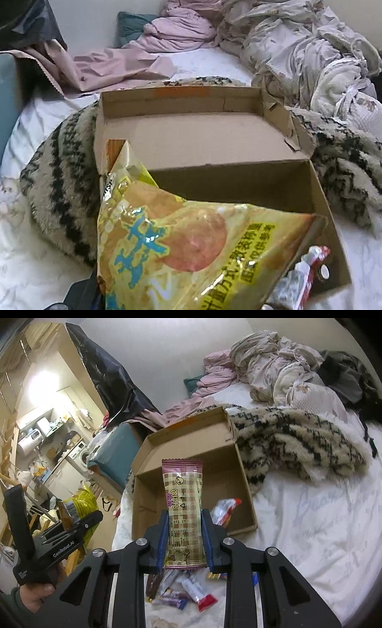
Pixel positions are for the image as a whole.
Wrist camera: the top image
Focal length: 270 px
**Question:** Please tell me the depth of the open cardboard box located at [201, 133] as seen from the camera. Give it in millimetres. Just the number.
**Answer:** 386

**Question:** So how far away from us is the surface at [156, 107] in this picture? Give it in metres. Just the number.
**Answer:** 0.443

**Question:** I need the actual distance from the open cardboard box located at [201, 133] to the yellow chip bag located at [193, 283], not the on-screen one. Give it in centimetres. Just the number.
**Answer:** 33.0

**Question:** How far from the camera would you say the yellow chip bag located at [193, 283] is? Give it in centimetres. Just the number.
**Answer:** 6.3

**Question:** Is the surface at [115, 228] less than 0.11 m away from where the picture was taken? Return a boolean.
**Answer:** True

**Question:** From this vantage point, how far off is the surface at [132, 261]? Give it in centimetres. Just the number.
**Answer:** 7.6

